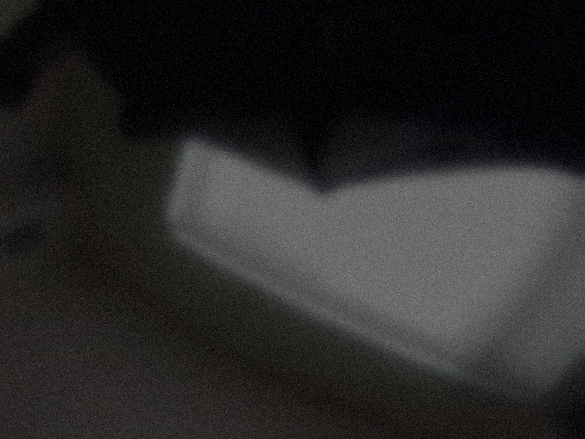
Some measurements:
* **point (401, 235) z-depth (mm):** 806
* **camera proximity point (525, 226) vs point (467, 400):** point (525, 226)
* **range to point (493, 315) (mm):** 761
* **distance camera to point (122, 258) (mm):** 1069
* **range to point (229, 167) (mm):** 909
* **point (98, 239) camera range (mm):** 1093
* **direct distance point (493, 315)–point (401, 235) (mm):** 477
